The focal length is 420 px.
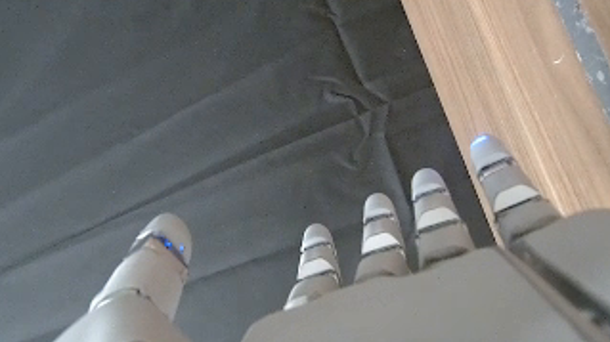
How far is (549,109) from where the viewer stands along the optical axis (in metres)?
0.262

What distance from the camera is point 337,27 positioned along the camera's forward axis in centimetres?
49.7

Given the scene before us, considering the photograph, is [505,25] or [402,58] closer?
[505,25]

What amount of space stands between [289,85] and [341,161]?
0.103 metres

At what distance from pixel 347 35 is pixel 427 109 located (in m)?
0.121

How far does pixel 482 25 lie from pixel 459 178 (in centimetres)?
16.8

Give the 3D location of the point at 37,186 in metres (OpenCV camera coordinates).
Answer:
(-0.337, 0.018, 0.517)

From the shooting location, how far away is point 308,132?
0.475 meters

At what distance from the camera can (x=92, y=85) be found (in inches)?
21.05

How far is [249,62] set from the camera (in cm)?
50.5

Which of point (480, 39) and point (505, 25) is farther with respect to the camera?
point (480, 39)

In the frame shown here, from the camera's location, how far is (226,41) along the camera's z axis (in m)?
0.516

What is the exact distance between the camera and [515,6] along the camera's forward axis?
0.267 m

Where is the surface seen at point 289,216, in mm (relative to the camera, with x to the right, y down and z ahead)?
(-17, 46, 459)

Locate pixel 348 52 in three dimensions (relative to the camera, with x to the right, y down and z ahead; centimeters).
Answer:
(4.9, -12.4, 48.9)

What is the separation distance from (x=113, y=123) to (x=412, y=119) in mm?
356

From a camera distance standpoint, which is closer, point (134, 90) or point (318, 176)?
point (318, 176)

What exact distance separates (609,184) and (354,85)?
0.942ft

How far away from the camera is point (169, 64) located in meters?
0.521

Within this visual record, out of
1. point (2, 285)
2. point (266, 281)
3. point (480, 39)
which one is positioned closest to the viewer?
point (480, 39)

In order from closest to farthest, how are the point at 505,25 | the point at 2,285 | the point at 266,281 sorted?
the point at 505,25
the point at 266,281
the point at 2,285

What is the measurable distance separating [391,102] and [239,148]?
175 mm

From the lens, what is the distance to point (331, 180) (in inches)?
18.15
